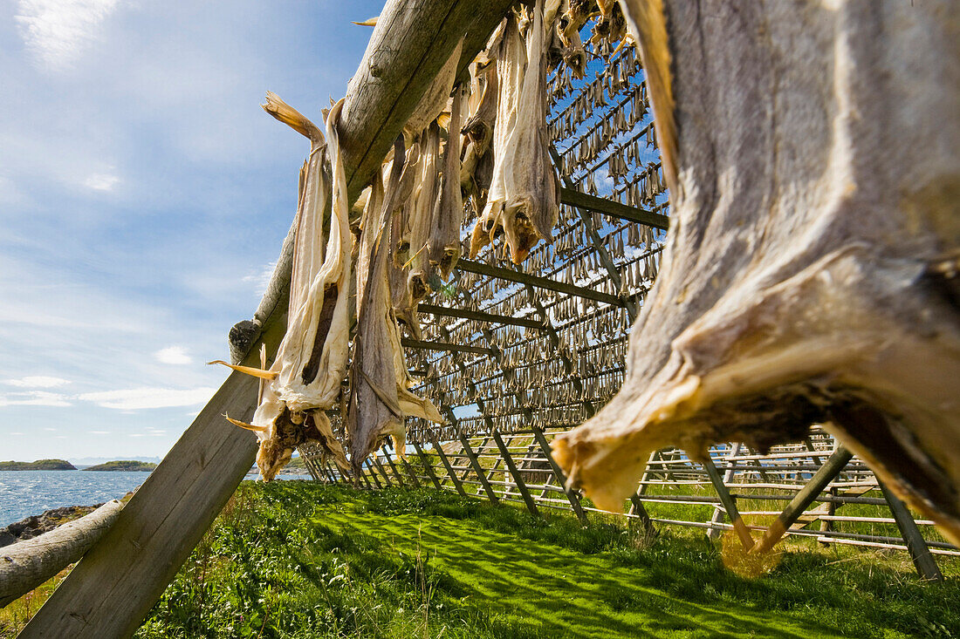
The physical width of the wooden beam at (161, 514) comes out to 17.4 centimeters.
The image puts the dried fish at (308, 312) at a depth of 91.4 centimeters.
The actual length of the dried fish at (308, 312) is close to 58.2 centimeters.
